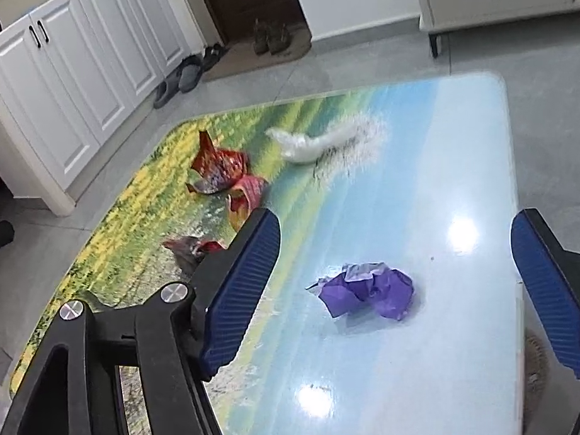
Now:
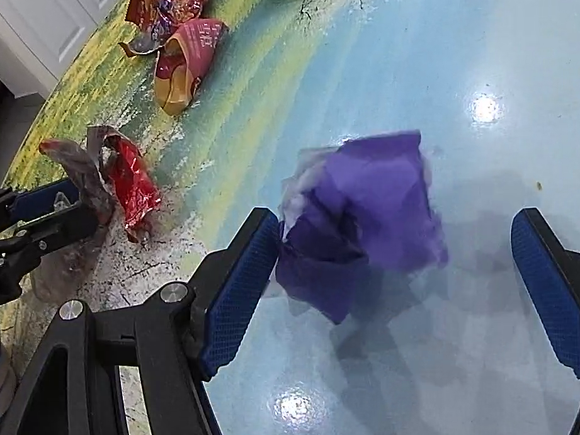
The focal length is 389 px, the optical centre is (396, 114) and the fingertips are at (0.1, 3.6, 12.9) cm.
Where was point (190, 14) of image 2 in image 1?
[238, 170]
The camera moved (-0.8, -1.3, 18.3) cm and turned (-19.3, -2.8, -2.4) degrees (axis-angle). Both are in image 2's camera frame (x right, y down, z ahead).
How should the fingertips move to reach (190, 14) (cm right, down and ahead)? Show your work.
In image 1: (238, 170)
Lens distortion: too large to triangulate
Estimated depth ≈ 26.3 cm
Right of the camera ≈ -15.9 cm
Down from the camera ≈ -7.7 cm
From the fingertips = (right, down, depth) - fingertips = (-15.9, -7.7, 26.3) - (0.1, 3.6, 12.9) = (-16.0, -11.3, 13.4) cm
Between the fingers? no
